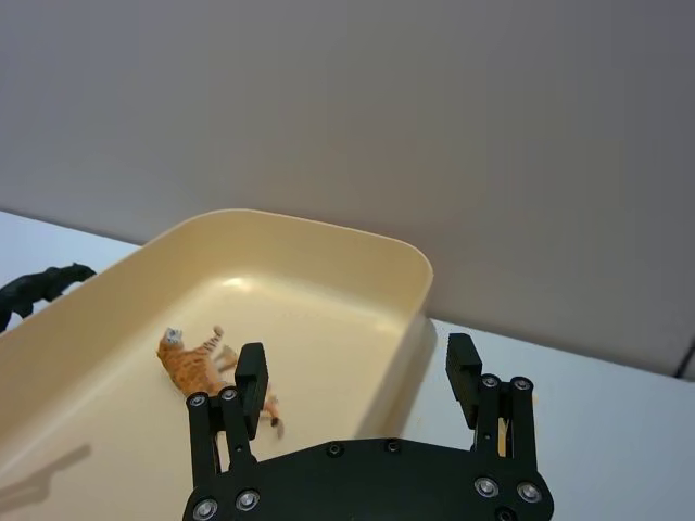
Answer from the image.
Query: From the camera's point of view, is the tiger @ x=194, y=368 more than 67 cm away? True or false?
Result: False.
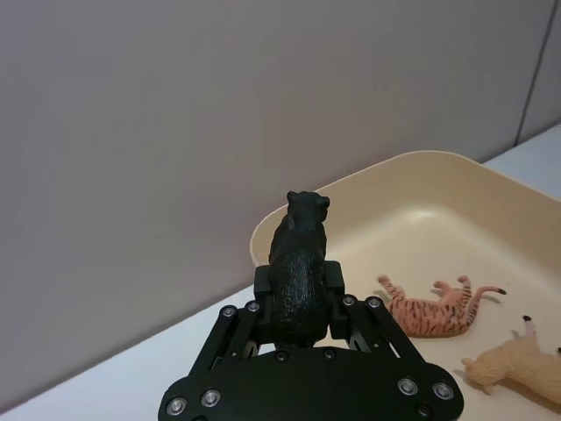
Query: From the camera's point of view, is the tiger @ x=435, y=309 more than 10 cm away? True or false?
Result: True.
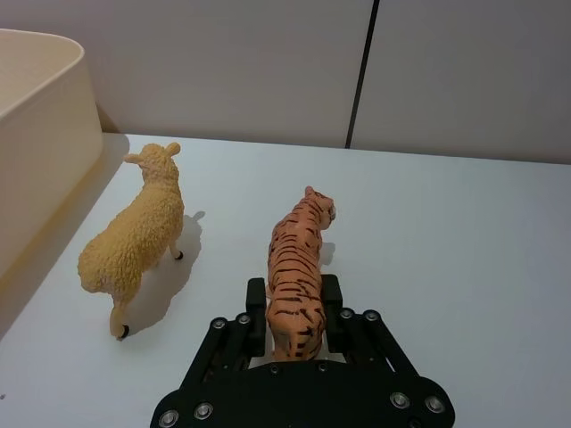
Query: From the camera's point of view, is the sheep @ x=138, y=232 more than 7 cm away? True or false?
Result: True.
